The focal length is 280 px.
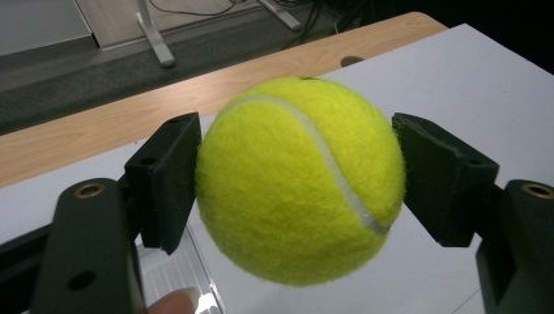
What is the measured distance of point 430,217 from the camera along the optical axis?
8.9cm

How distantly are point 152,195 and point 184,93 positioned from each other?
1.145 ft

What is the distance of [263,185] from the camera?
79 millimetres

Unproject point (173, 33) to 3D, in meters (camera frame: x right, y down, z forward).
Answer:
(-0.581, -0.698, 1.595)

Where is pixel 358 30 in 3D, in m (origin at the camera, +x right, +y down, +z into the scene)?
(0.155, -0.234, 0.525)

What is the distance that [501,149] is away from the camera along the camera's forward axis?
34.5 centimetres

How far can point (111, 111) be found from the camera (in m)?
0.367

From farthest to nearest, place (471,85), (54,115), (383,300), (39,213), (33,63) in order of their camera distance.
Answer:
(33,63)
(54,115)
(471,85)
(39,213)
(383,300)

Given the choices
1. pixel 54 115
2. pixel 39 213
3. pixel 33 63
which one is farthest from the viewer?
pixel 33 63

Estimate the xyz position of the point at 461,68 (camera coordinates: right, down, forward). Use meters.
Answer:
(0.292, -0.137, 0.439)

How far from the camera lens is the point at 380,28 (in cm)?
53.6

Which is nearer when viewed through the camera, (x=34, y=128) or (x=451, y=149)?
(x=451, y=149)

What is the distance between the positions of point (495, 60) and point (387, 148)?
0.516 m

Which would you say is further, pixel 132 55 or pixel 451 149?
pixel 132 55

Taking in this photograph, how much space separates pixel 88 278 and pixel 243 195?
41 mm

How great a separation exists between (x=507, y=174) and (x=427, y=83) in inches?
6.41

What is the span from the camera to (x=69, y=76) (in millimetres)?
1319

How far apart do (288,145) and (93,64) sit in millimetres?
1648

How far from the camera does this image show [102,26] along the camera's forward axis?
1579 millimetres

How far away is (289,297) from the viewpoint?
228 millimetres

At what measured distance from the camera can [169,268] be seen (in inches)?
9.28

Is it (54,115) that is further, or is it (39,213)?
(54,115)

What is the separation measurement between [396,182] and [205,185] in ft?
0.199
